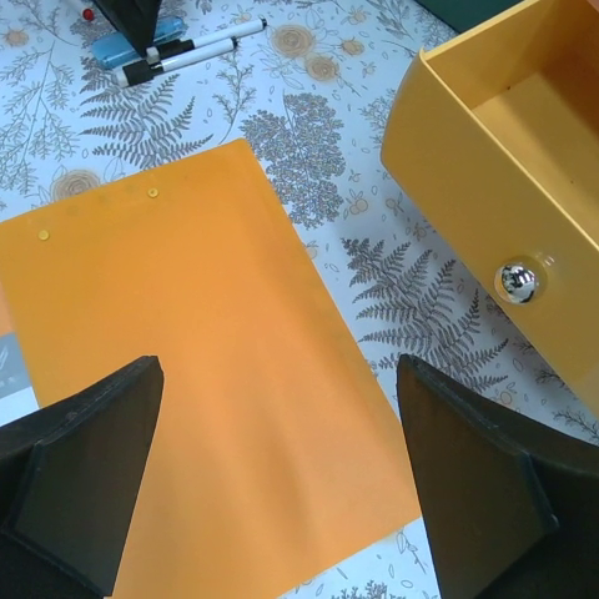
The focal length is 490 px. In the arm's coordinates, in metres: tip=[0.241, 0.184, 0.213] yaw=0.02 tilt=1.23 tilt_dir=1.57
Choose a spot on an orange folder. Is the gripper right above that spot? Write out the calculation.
Orange folder: pixel (277, 473)
Where the gripper would land: (267, 434)
Offset right in the image ≈ 0.008 m
Offset up in the image ≈ -0.024 m
Image right, in the arm's axes = (cos(yaw), sin(yaw)) = (cos(0.02), sin(0.02)) = (1.000, 0.020)
Image up, in the arm's axes = (-sin(yaw), cos(yaw)) = (-0.020, 1.000)
Move = offset right * image right + offset up * image up = 0.008 * (1.000, 0.020) + (-0.024) * (-0.020, 1.000) = (0.008, -0.024) m
New position = tip + move = (0.241, 0.184) + (0.008, -0.024) = (0.249, 0.160) m
Distance to move = sqrt(0.008^2 + (-0.024)^2) = 0.025 m
Lined up (within 0.02 m)? 0.025 >= 0.02, so no
